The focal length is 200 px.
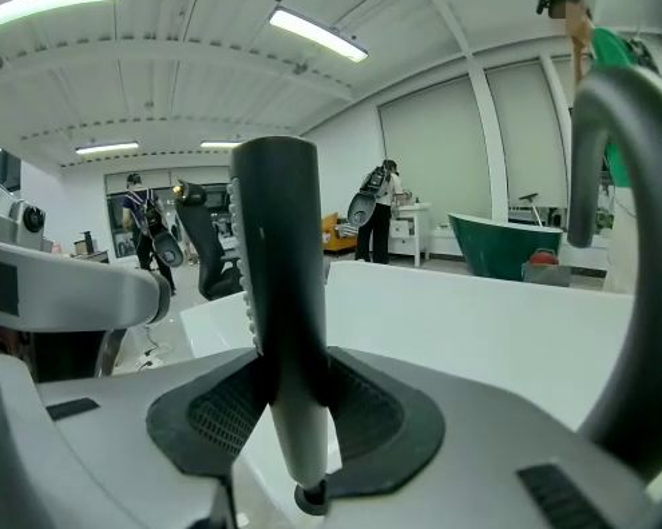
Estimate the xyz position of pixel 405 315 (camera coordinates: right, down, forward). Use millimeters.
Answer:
(276, 189, 729)

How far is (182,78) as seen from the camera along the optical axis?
157.4 cm

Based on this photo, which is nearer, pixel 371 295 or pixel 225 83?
pixel 371 295

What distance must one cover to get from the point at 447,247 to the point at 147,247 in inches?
157.53

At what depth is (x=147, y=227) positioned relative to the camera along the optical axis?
67.35 inches

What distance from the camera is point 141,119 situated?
6.569 ft

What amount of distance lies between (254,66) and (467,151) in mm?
2961

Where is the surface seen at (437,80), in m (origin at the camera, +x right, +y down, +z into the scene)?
(1.671, -2.589, 2.140)

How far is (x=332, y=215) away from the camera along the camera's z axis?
4.047 m

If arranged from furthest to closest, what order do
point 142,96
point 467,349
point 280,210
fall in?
point 142,96 → point 467,349 → point 280,210

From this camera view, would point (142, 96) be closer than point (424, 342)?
No

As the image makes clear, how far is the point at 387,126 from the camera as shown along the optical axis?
2.986 metres

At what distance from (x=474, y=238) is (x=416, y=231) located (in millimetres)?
777

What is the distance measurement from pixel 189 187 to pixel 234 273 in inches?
24.98

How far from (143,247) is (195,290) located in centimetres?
90.4

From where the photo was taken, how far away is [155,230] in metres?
1.815

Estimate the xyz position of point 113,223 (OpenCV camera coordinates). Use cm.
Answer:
(-534.2, -92.5, 320.4)

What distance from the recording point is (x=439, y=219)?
2.924 meters

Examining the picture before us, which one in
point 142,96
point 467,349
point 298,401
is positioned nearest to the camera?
point 298,401

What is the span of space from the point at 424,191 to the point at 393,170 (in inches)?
29.34

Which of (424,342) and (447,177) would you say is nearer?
(424,342)

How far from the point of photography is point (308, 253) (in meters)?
0.076

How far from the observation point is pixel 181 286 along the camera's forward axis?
8.359 feet
